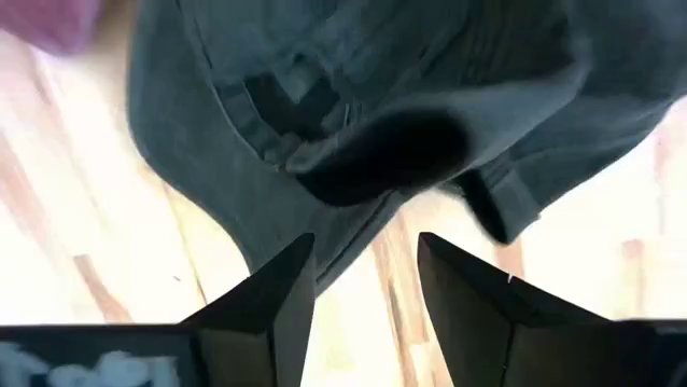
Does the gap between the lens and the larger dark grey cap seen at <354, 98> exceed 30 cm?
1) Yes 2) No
2)
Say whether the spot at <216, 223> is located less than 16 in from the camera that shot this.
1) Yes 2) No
1)
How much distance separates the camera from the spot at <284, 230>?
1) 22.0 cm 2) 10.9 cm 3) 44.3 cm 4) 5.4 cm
1)
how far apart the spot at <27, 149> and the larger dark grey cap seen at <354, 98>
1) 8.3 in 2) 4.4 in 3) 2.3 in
1)
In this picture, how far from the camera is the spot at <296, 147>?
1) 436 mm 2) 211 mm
2)
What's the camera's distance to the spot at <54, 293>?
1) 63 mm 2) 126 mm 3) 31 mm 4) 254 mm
4)
